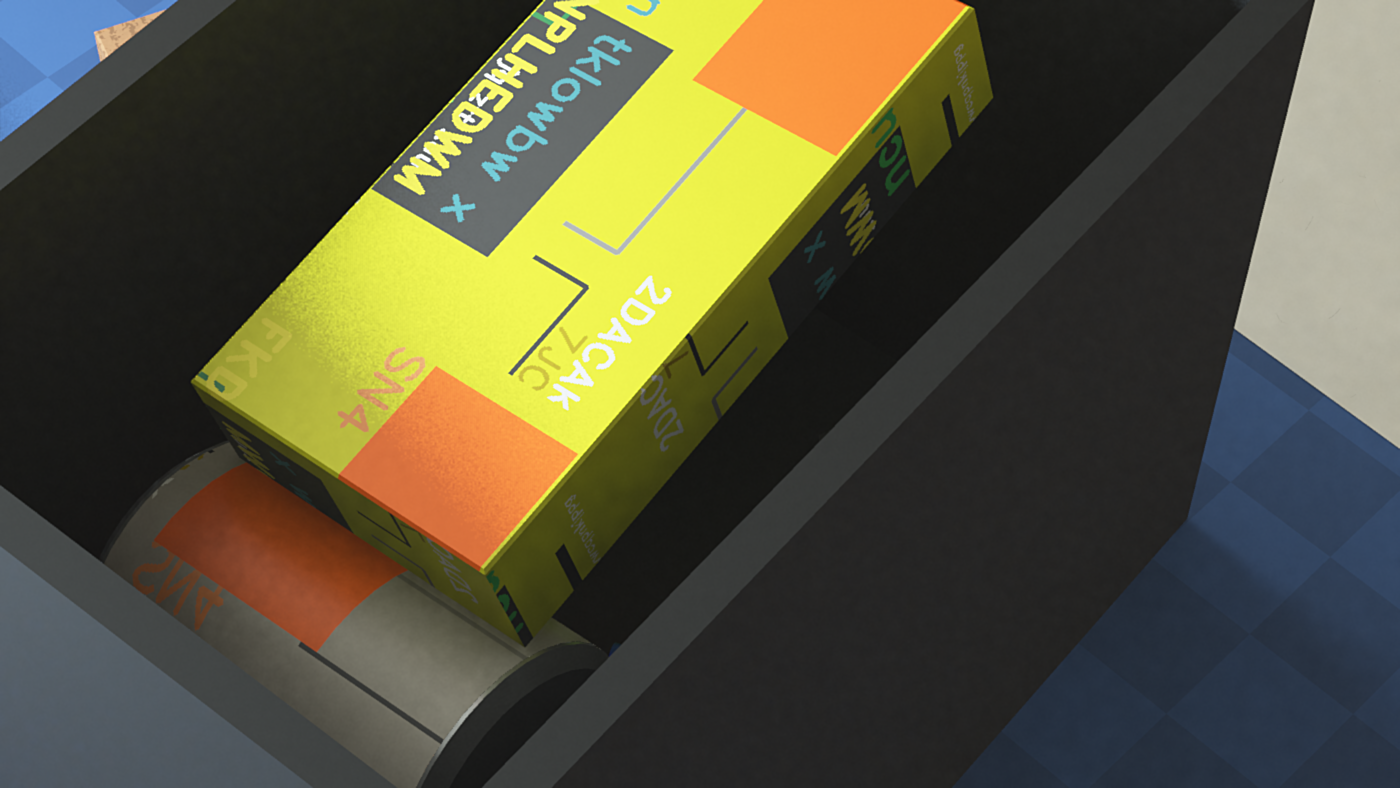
d(the box at (x=585, y=275), pixel (x=1165, y=394)) = 18.9 cm.
distant one of the box at (x=585, y=275), pixel (x=1329, y=561) = Pixel (x=1329, y=561).
measured depth of pixel (x=384, y=426) = 67.9 cm.
distance from pixel (x=869, y=711) to pixel (x=1221, y=15) = 18.4 cm.
distance between pixel (x=384, y=426) and pixel (x=1393, y=3) = 132.3 cm.
pixel (x=1393, y=3) z distance from camera = 188.5 cm.
Euclidean distance pixel (x=1329, y=561) to pixel (x=1242, y=325) = 86.0 cm.
